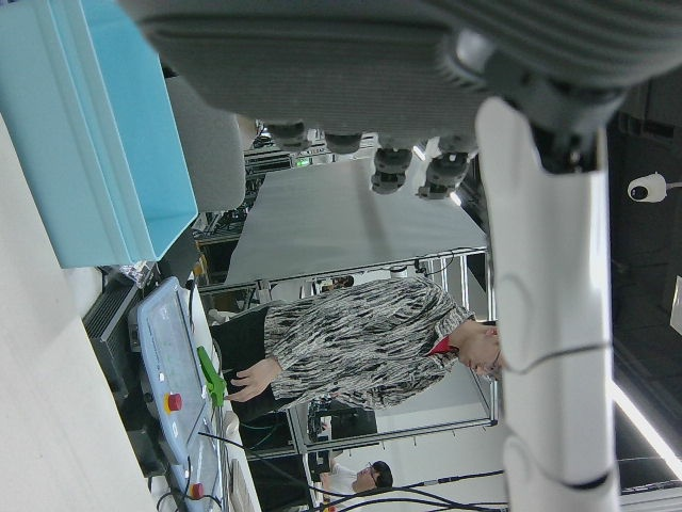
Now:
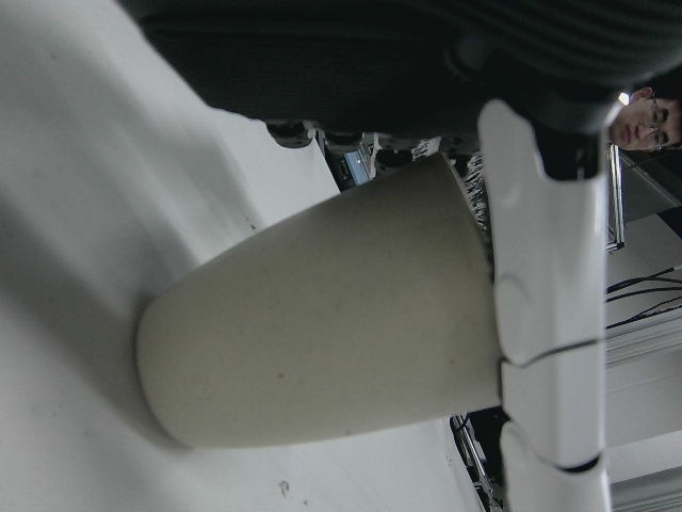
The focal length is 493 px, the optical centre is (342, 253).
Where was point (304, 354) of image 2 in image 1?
out of view
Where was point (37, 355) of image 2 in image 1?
out of view
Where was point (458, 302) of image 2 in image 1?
out of view
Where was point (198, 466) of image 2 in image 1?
out of view
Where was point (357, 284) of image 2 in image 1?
out of view
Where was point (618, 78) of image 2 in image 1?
on the gripper
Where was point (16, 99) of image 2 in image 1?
out of view
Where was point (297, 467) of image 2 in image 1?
out of view
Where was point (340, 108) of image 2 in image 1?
on the gripper
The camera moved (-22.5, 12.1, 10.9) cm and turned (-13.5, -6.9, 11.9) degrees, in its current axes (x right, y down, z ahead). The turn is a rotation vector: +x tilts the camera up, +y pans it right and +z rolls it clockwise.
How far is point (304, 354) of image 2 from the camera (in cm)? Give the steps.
Match in image 1: out of view, so can't triangulate
Depth by eye ≈ 11.7 cm
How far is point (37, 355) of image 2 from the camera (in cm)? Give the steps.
Match in image 1: out of view, so can't triangulate
Depth by eye ≈ 11.9 cm
